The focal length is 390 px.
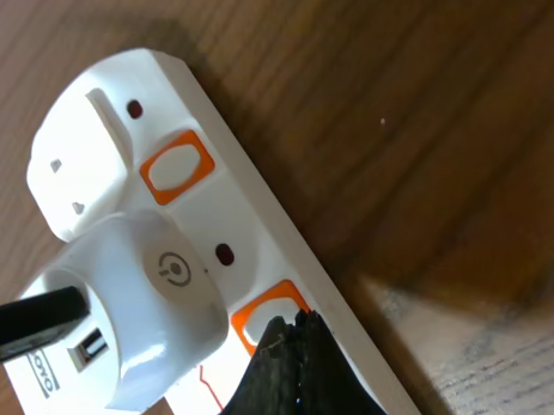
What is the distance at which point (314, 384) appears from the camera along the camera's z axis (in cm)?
6.6

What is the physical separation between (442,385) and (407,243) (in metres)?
0.04

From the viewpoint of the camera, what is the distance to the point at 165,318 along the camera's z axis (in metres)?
0.09

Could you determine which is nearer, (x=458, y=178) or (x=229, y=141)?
(x=458, y=178)

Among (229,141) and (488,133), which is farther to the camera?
(229,141)

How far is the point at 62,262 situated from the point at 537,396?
127 millimetres

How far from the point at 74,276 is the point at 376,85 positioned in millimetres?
95

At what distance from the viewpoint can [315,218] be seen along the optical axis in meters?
0.12

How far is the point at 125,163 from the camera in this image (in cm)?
12.2

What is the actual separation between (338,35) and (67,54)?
12.5 centimetres

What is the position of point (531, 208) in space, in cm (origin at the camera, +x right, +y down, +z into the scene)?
(6.5, 0.0, 9.7)

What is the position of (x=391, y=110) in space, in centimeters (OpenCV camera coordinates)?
(3.3, -2.8, 11.1)

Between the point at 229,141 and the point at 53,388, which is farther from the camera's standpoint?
the point at 229,141

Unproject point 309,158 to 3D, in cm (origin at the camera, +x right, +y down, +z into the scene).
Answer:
(1.0, -1.6, 12.4)

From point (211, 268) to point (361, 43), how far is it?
79 mm

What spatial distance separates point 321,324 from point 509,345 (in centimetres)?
5.6

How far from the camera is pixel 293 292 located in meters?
0.11

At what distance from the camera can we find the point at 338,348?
7.6cm

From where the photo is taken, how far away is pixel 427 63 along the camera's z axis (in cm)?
10.5

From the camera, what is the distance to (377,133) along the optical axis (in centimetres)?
11.4

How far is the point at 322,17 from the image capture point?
117mm
